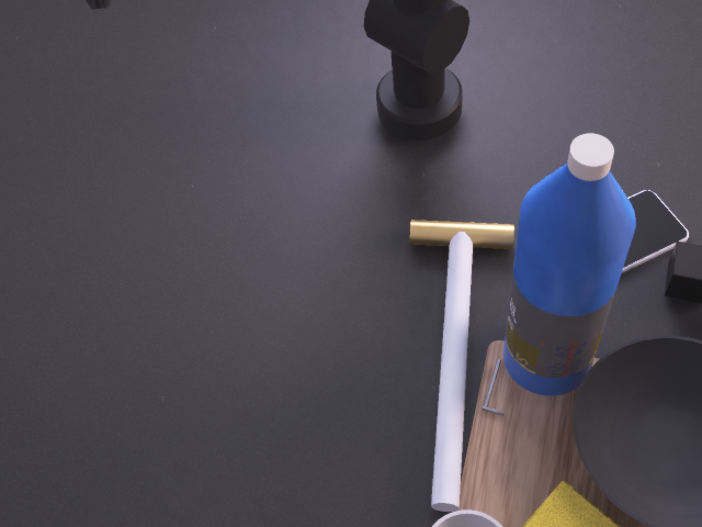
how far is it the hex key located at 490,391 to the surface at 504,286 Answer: 125 mm.
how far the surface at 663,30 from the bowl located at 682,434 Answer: 554 mm.
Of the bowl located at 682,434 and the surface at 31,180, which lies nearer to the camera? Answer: The bowl located at 682,434.
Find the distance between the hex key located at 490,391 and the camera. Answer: 827 mm.
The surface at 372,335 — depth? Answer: 879 mm.
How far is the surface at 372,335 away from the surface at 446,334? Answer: 80 mm.
